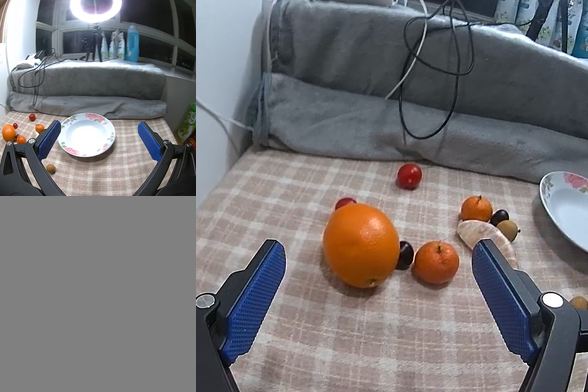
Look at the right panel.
(1) When you look at this photo, can you tell me which of the two, the folded grey blanket at [476, 100] or the large orange at [361, 246], is positioned farther away from the camera that took it?
Solution: folded grey blanket
(2) which one is more distant the surface at [372, 345] or the surface at [515, 312]
Solution: surface at [372, 345]
(3) Tell me how far into the scene the small mandarin at [436, 262] sits, measured from the camera. Report lengths in inches. Digits only.
Solution: 10
(4) Estimate the camera's range to the red tomato at [408, 176]. Report lengths in inches. Digits only.
Solution: 14
